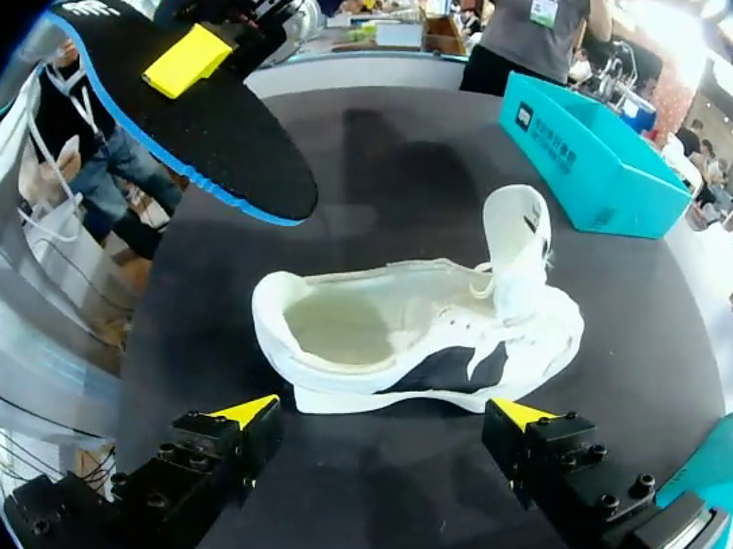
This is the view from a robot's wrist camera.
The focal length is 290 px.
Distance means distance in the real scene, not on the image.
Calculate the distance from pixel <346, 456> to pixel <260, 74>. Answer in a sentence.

Pixel <260, 74> lies at a distance from pixel <346, 456> of about 53.1 in.

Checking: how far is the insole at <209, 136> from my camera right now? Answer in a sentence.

Looking through the camera, the insole at <209, 136> is about 3.6 in away.

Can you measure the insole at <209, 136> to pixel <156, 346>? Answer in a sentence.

The straight-line distance between the insole at <209, 136> and pixel <156, 346> is 11.2 in.

